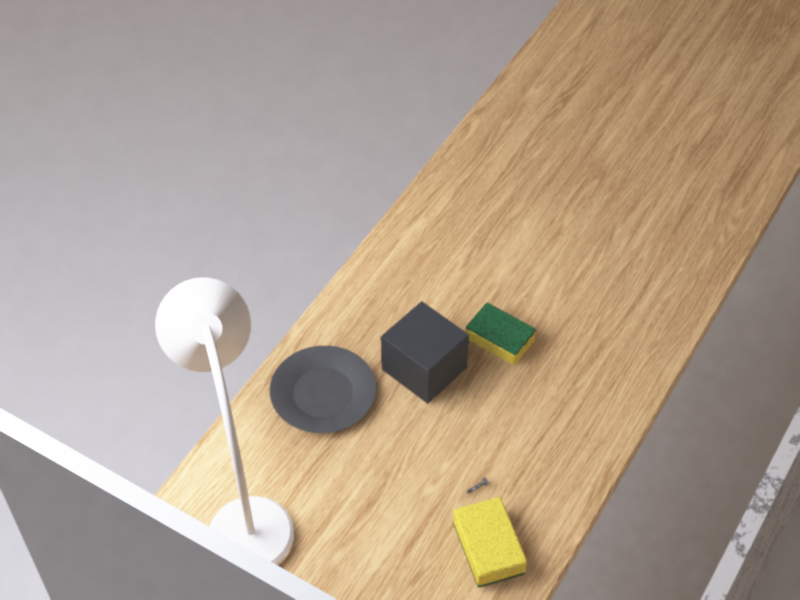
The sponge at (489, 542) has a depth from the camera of 1.82 metres.
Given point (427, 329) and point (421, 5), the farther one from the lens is point (421, 5).
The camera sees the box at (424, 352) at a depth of 1.96 metres.
